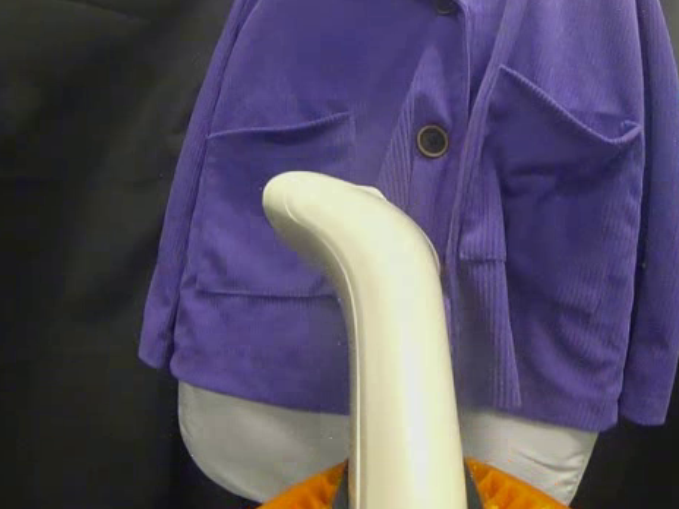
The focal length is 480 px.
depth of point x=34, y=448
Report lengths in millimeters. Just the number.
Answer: 694
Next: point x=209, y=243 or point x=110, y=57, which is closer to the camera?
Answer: point x=209, y=243
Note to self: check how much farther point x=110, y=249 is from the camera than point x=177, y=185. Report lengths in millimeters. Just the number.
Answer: 432
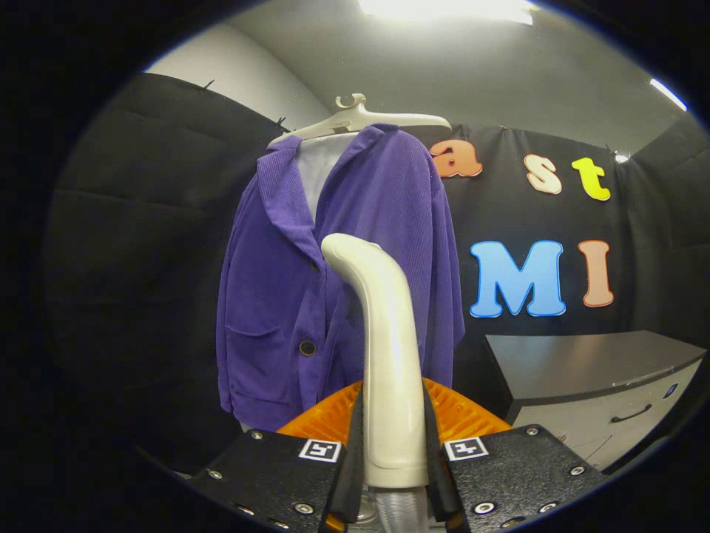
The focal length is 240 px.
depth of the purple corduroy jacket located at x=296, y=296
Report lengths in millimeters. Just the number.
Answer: 316
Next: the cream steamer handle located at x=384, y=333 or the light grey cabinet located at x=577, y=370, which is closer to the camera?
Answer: cream steamer handle
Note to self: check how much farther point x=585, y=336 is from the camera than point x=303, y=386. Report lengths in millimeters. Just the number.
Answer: 81
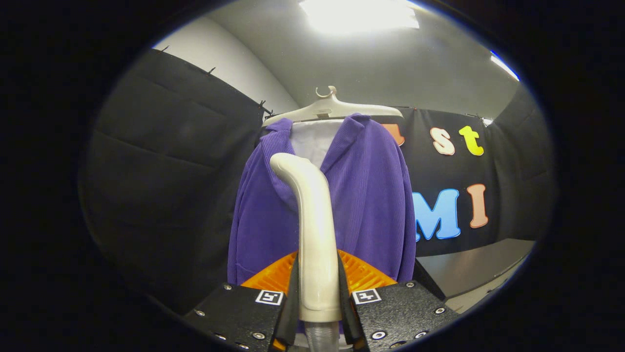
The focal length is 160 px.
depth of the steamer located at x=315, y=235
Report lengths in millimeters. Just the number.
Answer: 117
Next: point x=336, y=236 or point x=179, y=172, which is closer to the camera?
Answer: point x=336, y=236
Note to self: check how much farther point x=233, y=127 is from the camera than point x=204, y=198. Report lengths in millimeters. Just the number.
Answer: 204
